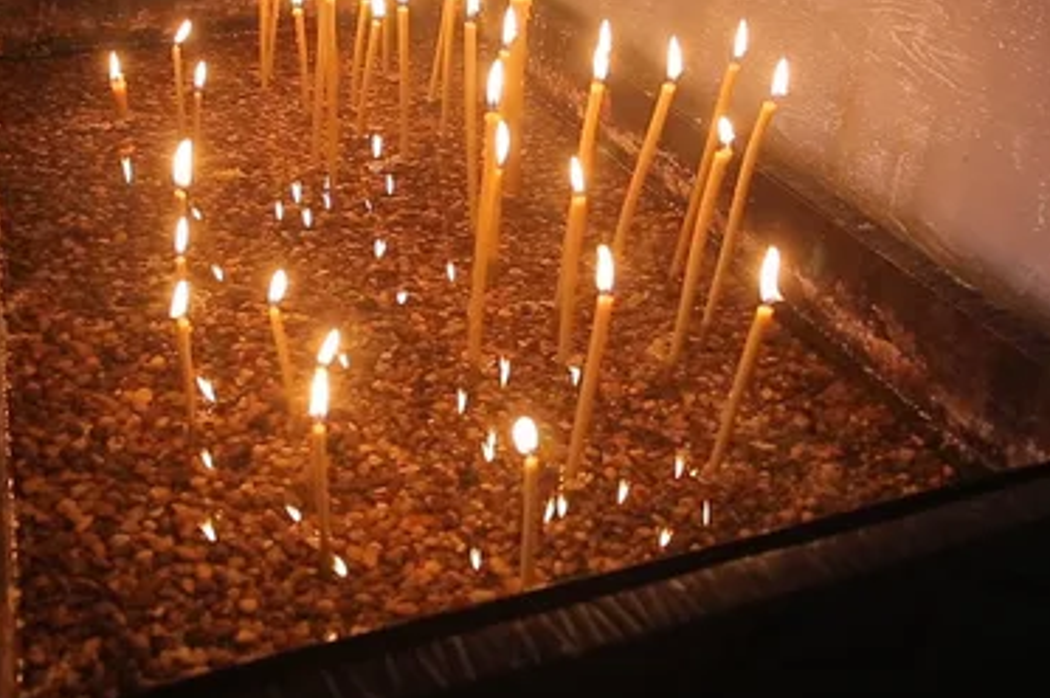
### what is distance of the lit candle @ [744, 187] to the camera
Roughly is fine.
In camera coordinates, the lit candle @ [744, 187] has a depth of 95 centimetres.

